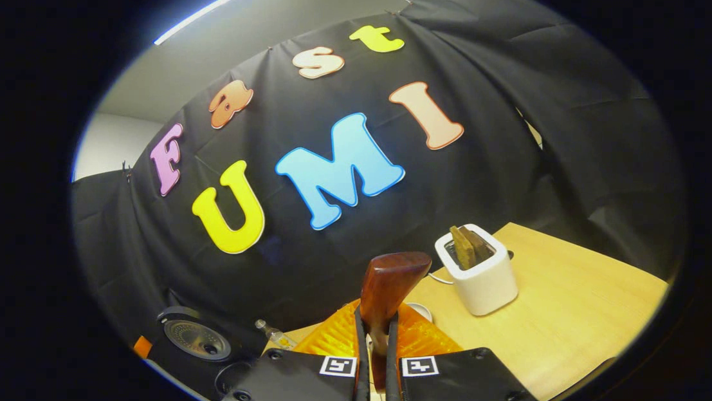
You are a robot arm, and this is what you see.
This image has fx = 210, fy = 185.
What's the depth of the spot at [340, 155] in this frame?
About 71.2 cm
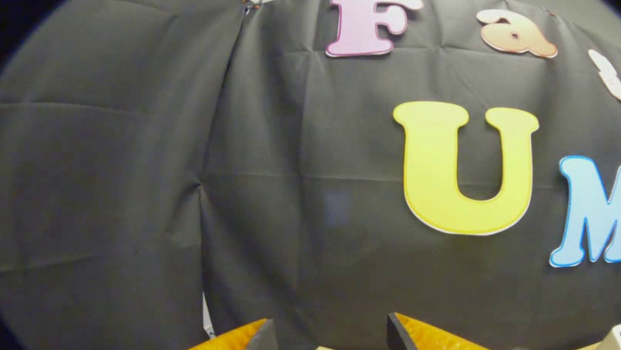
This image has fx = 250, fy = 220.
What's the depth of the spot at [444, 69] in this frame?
About 51.5 cm
